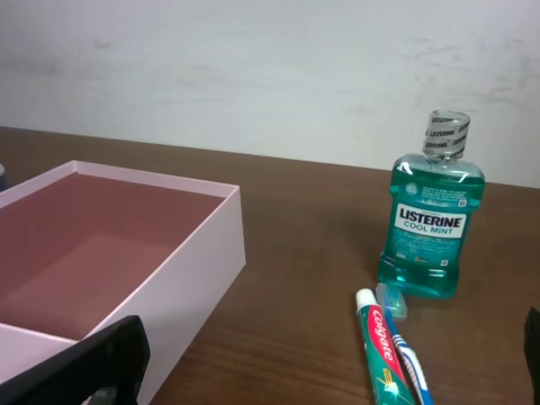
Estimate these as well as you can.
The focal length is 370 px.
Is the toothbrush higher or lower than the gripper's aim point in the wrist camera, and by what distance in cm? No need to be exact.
15 cm down
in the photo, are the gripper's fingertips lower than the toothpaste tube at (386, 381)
no
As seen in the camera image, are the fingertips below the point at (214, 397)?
no
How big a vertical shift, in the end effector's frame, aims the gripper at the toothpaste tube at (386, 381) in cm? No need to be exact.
15 cm down
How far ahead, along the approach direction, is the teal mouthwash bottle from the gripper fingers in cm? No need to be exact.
~21 cm
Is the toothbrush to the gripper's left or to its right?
right
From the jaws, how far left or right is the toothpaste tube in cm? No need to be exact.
4 cm right
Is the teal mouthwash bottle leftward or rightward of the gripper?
right
